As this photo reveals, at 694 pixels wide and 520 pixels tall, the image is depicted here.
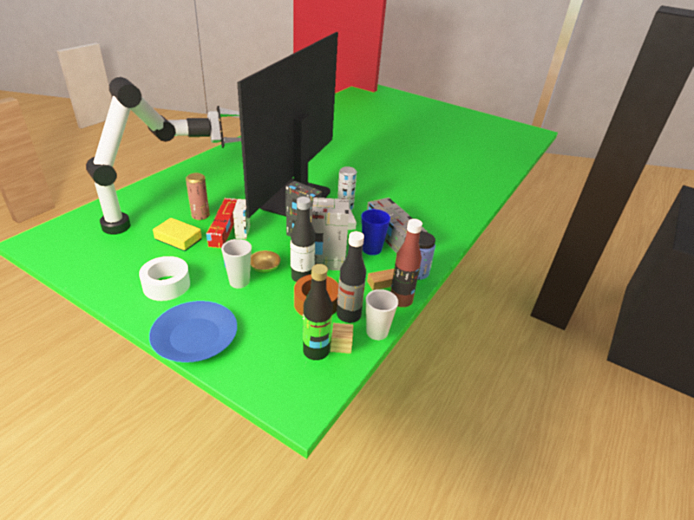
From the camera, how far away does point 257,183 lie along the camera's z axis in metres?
1.28

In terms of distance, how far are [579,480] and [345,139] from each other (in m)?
1.53

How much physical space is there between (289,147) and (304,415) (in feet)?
2.60

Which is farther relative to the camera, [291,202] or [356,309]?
[291,202]

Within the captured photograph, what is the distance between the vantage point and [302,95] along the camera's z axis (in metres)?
1.40

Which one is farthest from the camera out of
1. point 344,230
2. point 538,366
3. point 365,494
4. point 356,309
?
point 538,366

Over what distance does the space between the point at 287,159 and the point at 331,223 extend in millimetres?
329

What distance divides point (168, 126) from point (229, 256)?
49.3cm

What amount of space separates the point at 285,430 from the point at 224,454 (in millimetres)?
880

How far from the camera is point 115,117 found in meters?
1.21

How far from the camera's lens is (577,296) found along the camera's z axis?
6.981ft

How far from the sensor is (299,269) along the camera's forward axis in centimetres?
121.6

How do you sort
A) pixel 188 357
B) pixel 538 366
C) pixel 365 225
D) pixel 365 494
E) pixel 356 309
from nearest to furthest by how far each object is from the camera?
pixel 188 357, pixel 356 309, pixel 365 225, pixel 365 494, pixel 538 366

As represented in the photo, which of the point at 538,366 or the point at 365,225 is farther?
the point at 538,366

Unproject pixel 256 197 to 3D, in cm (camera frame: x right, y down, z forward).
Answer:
(-24.4, -16.9, 130.1)

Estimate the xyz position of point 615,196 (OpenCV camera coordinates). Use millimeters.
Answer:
(1022, -243, 1837)

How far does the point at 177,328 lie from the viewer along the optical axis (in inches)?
42.84

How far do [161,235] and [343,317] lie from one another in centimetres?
57.1

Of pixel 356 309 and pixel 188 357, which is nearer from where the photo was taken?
pixel 188 357

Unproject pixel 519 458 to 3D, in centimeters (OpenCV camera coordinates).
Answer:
(61.3, 70.8, 171.8)

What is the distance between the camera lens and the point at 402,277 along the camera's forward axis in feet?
3.75

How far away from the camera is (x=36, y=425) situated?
1696mm

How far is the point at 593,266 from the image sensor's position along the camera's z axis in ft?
6.62
